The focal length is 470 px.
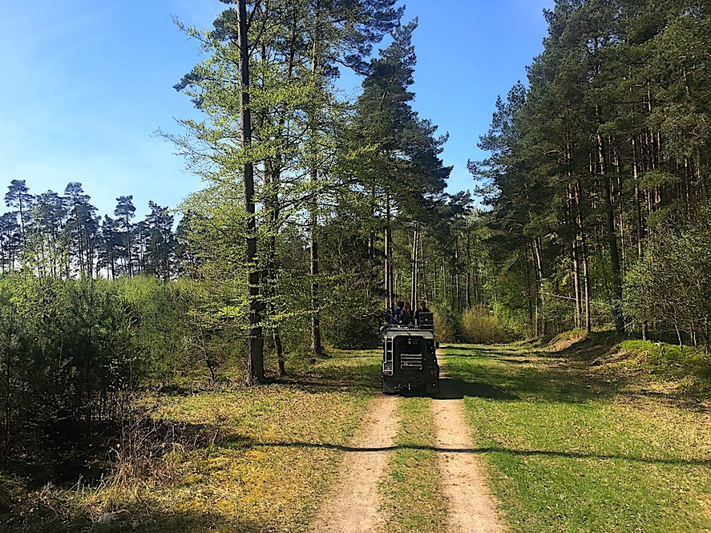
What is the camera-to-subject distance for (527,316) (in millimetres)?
43156

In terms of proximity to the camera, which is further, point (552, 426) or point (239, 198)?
point (239, 198)

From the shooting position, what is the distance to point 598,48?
68.7 ft

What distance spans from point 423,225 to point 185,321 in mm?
18748

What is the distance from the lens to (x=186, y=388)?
45.9ft

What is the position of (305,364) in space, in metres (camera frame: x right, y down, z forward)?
(-2.02, 3.97, 18.98)

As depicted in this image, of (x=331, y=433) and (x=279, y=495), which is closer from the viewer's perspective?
(x=279, y=495)

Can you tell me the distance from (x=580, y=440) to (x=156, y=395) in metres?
10.2

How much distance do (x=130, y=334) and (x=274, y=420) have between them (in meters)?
3.57

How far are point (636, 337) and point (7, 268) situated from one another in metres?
24.4

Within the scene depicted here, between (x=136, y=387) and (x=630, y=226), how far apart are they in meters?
27.2

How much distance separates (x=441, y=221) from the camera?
34406 millimetres

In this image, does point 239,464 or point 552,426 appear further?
point 552,426

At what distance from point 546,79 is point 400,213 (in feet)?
39.4

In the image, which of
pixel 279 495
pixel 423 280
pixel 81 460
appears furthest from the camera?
pixel 423 280

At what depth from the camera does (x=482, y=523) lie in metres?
5.62

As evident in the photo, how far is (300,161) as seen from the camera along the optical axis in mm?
14273

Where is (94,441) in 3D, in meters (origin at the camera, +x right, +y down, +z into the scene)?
(-4.55, 3.04, 8.12)

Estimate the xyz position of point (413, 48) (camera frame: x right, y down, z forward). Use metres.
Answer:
(3.38, -12.72, 27.19)

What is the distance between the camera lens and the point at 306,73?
18047 millimetres

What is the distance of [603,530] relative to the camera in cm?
546

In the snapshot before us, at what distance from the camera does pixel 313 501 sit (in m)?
6.29

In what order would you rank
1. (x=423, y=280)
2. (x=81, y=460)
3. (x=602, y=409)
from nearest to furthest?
1. (x=81, y=460)
2. (x=602, y=409)
3. (x=423, y=280)
